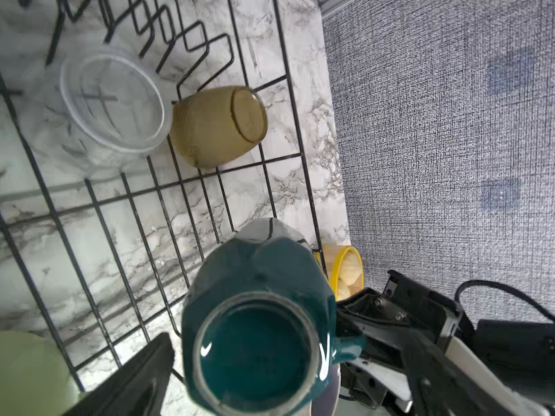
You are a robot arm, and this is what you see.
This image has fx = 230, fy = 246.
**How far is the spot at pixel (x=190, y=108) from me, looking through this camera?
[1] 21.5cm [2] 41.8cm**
1

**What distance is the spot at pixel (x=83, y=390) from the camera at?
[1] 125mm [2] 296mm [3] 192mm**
3

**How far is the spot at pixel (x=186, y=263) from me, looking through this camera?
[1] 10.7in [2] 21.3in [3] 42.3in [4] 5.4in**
1

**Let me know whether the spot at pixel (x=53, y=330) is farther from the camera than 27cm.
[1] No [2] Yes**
1

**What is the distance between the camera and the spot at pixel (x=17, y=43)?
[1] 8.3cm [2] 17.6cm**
2

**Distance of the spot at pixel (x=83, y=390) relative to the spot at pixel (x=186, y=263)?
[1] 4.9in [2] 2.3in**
1

